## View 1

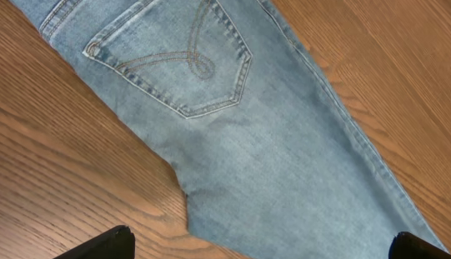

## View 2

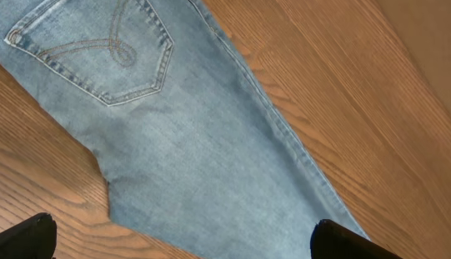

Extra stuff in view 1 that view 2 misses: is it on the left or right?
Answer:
Left.
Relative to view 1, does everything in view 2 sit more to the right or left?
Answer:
Left.
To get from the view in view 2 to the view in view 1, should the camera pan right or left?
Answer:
Left.
